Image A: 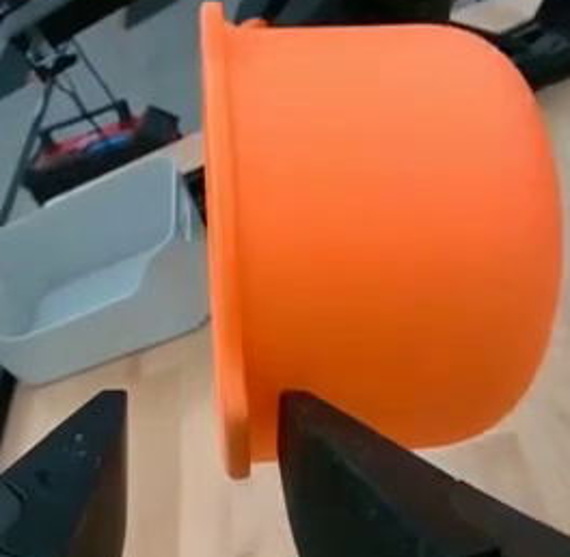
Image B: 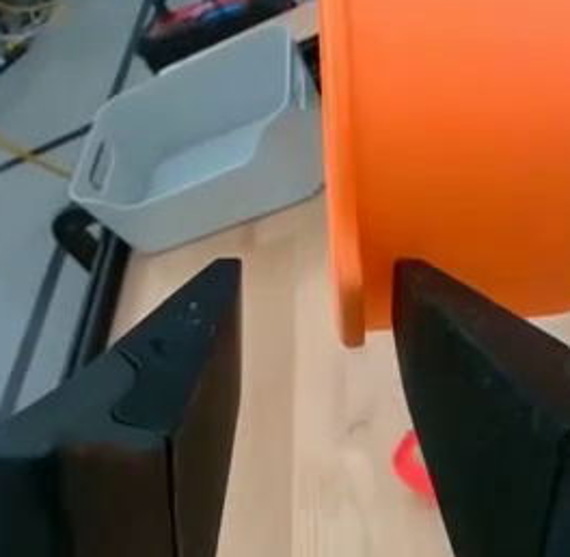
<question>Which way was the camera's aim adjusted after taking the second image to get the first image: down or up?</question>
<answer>up</answer>
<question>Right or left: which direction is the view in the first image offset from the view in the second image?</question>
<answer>right</answer>
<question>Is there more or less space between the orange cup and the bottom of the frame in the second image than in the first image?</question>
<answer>more</answer>
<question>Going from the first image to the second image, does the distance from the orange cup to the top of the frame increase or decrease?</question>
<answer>decrease</answer>
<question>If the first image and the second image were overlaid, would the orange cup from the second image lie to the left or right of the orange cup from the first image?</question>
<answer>right</answer>
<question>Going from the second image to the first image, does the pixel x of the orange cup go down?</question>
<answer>yes</answer>
